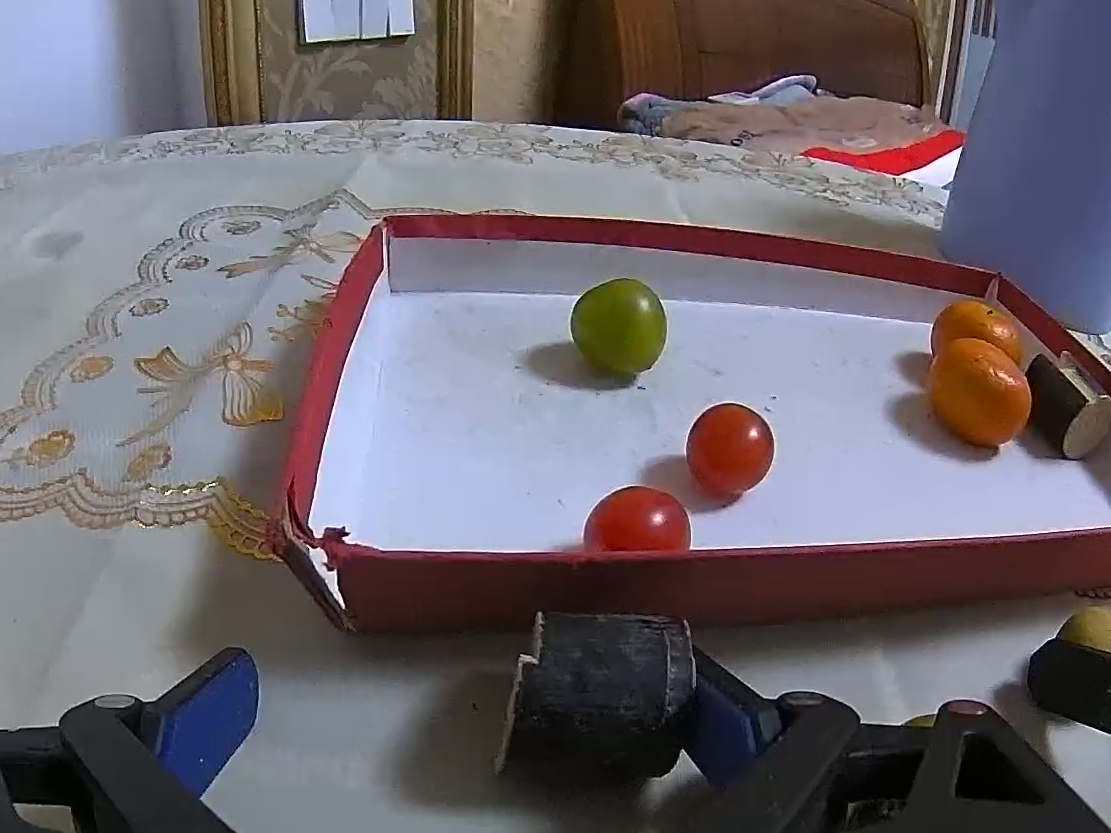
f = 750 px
**Question:** Tell me how wide the green fruit at (619, 321) is. (Unit: m)
**Answer:** approx. 0.033 meters

**Question:** From this vantage point, how far off is the green fruit at (619, 321) in m?
**Answer:** approx. 0.249 meters

**Question:** The wooden headboard at (692, 5) and the red tray at (458, 443): distance in m?
**Answer:** approx. 1.324 meters

**Question:** The wooden headboard and the red tray: which is further from the camera?
**Answer:** the wooden headboard

